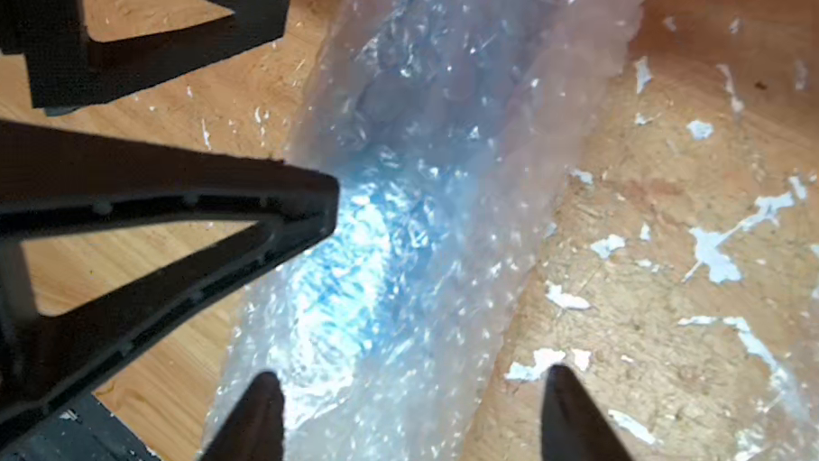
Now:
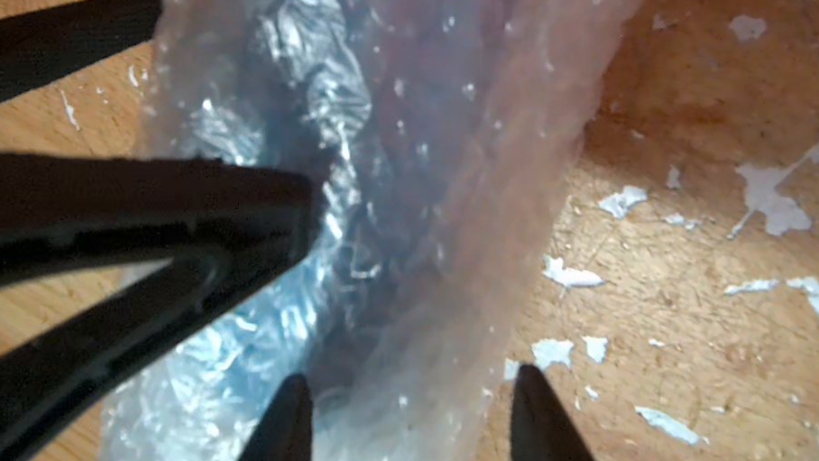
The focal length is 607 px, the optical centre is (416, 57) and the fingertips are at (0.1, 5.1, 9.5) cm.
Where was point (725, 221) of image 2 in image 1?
[680, 268]
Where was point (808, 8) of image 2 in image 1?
[741, 120]
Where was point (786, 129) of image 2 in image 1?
[725, 204]
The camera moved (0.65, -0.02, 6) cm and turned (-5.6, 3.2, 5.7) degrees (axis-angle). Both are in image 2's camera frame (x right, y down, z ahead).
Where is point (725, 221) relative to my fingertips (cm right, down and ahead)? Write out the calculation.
Same point in image 1: (680, 268)
Lens distortion: small
Corrected for the turn = (680, 268) rotated by (5.6, -3.2, -5.7) degrees = (650, 176)
Parallax in x = 650 - 725 = -75 px
Pixels from centre = 650 - 416 = 234 px
Depth = (focal length * move right - pixels from centre * move ahead) / parallax = (607 * 0.65 - 234 * 6) / (-75) = (394.55 - 1404) / (-75) = -1009.45 / (-75) = 13.5 cm
Right of the camera: about 6.9 cm
Down from the camera: about 3.5 cm
Offset = (right, down, depth) - fingertips = (6.9, 3.5, 13.5) - (0.1, 5.1, 9.5) = (6.8, -1.6, 4.0) cm
Between the fingers? no
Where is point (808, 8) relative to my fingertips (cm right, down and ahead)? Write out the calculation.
Same point in image 1: (741, 120)
Lens distortion: small
Corrected for the turn = (741, 120) rotated by (5.6, -3.2, -5.7) degrees = (699, 30)
Parallax in x = 699 - 808 = -109 px
Pixels from centre = 699 - 416 = 283 px
Depth = (focal length * move right - pixels from centre * move ahead) / parallax = (607 * 0.65 - 283 * 6) / (-109) = (394.55 - 1698) / (-109) = -1303.45 / (-109) = 12.0 cm
Right of the camera = (x - centre x) * depth / focal length = (808 - 416) * 12.0 / 607 = 7.7 cm
Down from the camera = (y - centre y) * depth / focal length = (8 - 57) * 12.0 / 607 = -1.0 cm
Offset = (right, down, depth) - fingertips = (7.7, -1.0, 12.0) - (0.1, 5.1, 9.5) = (7.6, -6.1, 2.5) cm
Between the fingers? no
